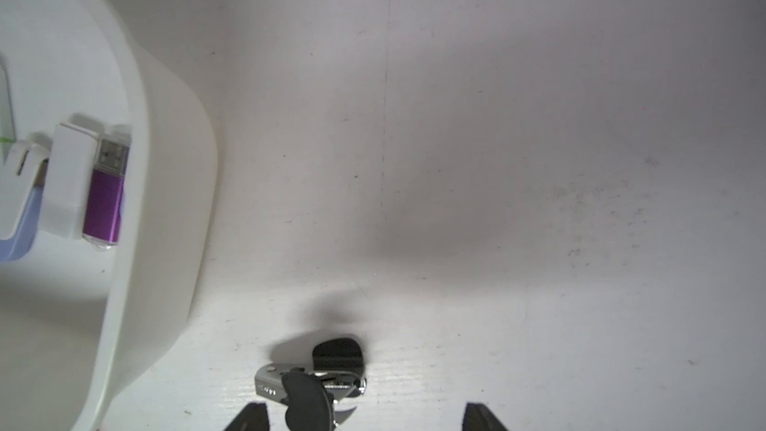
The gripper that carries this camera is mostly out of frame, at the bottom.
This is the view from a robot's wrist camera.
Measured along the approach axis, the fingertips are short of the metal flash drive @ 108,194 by 79 millimetres.
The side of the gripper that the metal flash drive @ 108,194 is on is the left.
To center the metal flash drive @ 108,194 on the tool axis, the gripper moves 121 millimetres left and 43 millimetres up.
